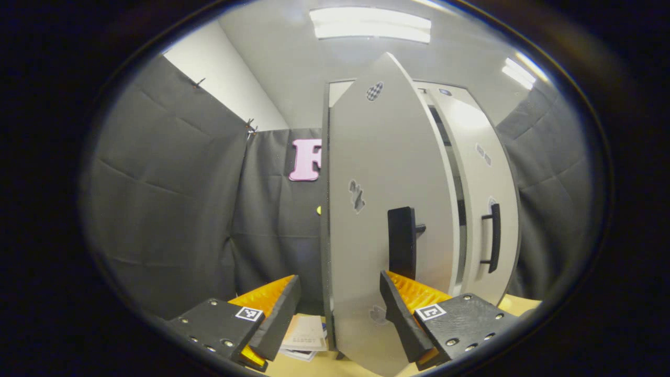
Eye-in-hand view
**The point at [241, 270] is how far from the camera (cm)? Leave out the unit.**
55.8

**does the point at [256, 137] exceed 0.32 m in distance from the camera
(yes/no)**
yes

